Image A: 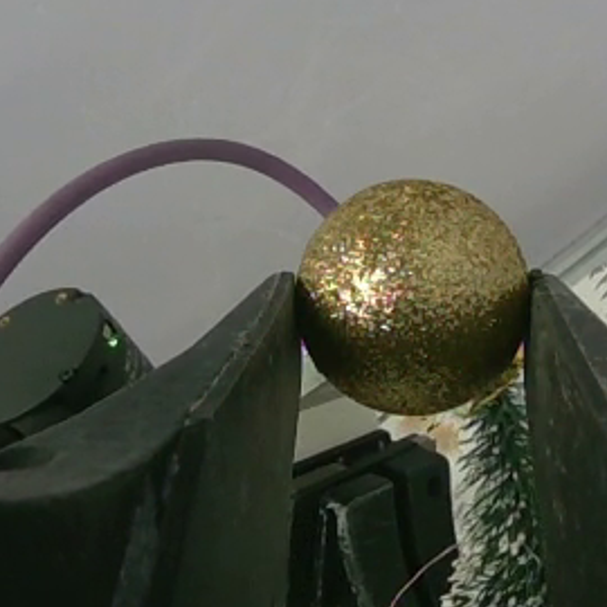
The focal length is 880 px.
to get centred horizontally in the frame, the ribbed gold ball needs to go left.
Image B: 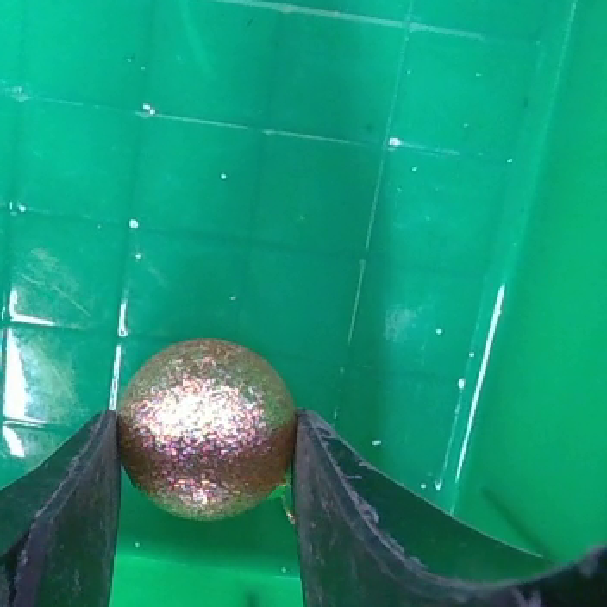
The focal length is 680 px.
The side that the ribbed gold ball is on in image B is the left.
